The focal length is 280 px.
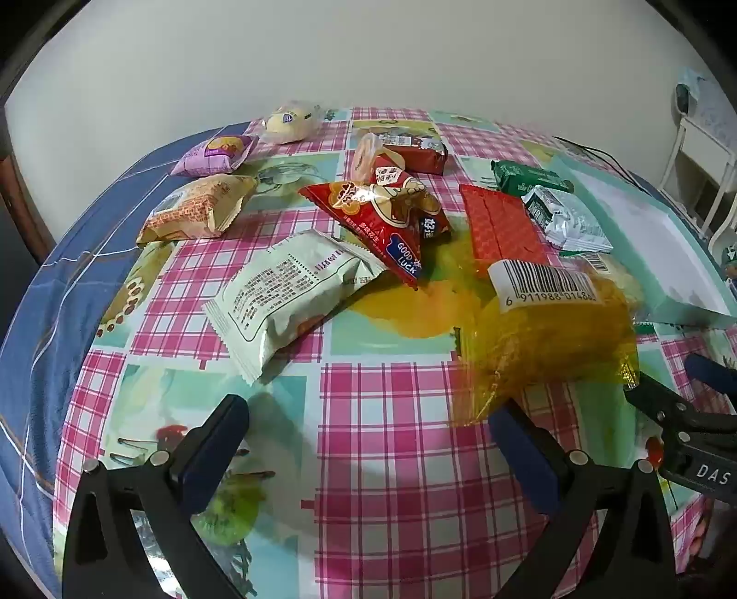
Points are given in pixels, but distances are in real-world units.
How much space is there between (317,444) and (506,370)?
0.256 feet

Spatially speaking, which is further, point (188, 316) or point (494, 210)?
point (494, 210)

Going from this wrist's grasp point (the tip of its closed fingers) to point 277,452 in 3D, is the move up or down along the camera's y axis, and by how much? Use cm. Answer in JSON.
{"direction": "down", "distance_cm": 1.9}

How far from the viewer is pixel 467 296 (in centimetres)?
14.8

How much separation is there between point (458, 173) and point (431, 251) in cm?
13.3

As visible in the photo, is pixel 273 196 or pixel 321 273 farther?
pixel 273 196

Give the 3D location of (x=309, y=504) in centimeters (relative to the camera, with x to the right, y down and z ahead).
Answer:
(-2.1, 7.0, 8.7)

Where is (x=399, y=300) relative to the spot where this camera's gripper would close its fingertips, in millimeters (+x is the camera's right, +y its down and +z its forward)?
(17, -43, 15)

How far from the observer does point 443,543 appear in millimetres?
76

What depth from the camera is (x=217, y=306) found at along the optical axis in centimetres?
13.5

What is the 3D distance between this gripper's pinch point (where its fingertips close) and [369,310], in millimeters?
40

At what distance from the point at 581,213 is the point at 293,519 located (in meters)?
0.263

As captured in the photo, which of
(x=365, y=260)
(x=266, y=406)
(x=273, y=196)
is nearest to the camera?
(x=266, y=406)

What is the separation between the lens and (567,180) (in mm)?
223

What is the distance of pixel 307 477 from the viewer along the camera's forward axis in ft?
0.307

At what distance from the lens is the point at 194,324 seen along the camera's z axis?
0.135 meters

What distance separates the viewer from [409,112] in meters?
0.365

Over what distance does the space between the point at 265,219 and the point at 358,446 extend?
16.8 centimetres

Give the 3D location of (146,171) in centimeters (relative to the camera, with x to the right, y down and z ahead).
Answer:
(-36.7, -24.3, 31.4)

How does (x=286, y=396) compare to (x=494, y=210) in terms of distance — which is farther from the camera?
(x=494, y=210)

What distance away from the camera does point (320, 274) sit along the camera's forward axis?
129mm

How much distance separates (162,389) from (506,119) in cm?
61.4

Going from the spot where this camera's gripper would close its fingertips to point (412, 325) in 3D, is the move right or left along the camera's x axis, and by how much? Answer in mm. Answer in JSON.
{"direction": "right", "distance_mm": 22}

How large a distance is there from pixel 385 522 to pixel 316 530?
1.01 inches

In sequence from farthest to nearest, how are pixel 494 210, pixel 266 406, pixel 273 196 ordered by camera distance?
pixel 273 196 > pixel 494 210 > pixel 266 406

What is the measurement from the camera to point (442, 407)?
0.365ft

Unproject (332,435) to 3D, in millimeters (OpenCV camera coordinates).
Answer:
(-14, 47, 104)
